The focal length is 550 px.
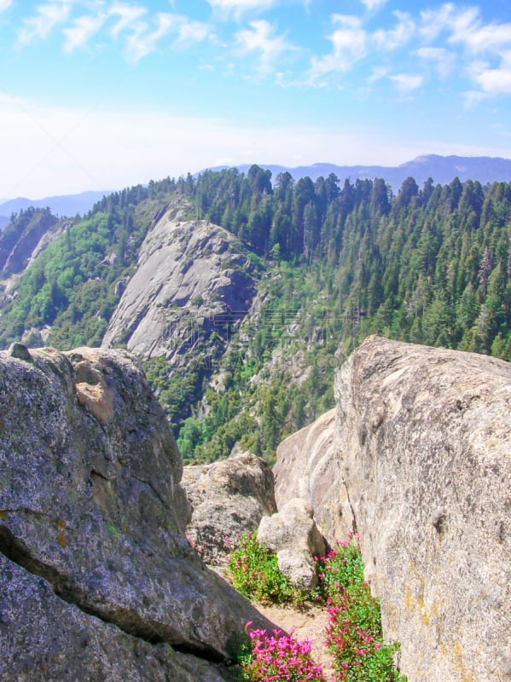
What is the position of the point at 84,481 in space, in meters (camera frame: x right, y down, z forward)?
(-2.58, 2.12, 8.32)

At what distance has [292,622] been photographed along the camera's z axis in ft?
42.1

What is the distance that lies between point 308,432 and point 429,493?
2313 cm

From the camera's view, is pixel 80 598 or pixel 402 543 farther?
pixel 402 543

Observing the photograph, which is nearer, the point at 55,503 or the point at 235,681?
the point at 55,503

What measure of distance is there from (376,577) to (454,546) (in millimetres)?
3781

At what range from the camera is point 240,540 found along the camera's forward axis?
17828 millimetres

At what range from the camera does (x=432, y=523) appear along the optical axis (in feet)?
32.5

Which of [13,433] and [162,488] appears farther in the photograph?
[162,488]

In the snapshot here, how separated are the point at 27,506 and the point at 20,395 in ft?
4.84

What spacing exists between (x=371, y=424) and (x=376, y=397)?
0.78 meters

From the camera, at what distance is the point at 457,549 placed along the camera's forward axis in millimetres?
8906

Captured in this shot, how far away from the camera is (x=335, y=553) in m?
15.8

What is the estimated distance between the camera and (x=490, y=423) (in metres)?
9.38

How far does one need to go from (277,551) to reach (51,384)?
9.82 meters

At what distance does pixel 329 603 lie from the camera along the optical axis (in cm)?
1322

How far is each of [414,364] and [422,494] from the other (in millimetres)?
4251

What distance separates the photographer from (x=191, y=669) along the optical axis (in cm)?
838

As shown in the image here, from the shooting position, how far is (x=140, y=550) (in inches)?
352

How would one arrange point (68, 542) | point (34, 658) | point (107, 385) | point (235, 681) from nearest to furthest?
point (34, 658), point (68, 542), point (235, 681), point (107, 385)

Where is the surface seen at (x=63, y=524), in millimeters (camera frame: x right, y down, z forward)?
(-2602, 2492, 7461)

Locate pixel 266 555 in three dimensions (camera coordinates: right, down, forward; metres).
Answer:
(0.32, 6.13, 15.73)

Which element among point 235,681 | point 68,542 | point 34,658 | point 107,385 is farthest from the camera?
point 107,385
